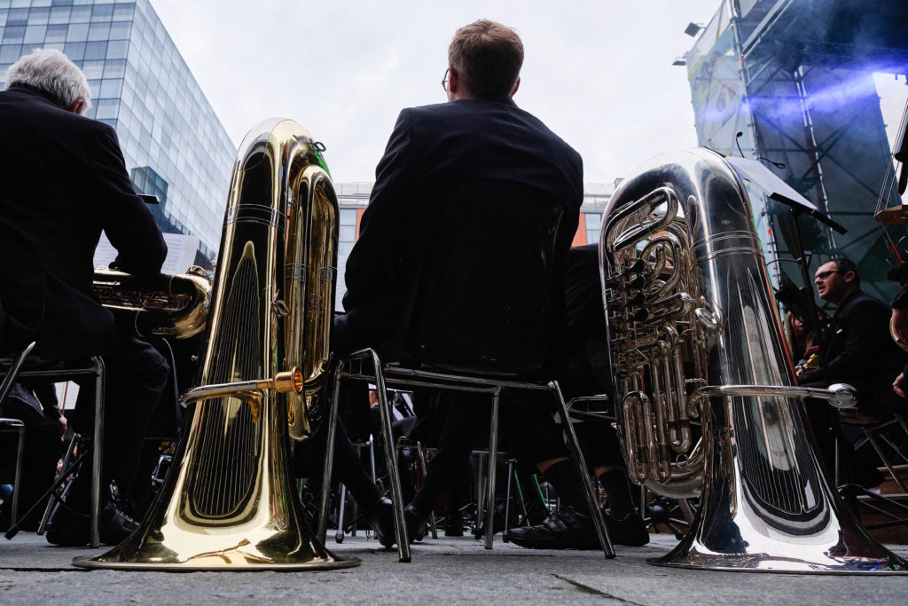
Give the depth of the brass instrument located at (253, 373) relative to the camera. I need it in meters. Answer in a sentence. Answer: Seen from the camera, the brass instrument located at (253, 373) lies at a depth of 1.731 meters.
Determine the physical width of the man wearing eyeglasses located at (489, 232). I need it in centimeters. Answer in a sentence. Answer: The width of the man wearing eyeglasses located at (489, 232) is 55.2 centimeters.
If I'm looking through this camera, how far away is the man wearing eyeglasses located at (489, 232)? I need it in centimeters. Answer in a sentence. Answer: The camera is separated from the man wearing eyeglasses located at (489, 232) by 214.4 centimeters.
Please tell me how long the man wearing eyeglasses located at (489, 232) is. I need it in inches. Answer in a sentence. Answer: Along its longest axis, the man wearing eyeglasses located at (489, 232) measures 51.0 inches.
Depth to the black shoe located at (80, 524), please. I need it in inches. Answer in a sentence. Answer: From the viewpoint of this photo, the black shoe located at (80, 524) is 95.6 inches away.
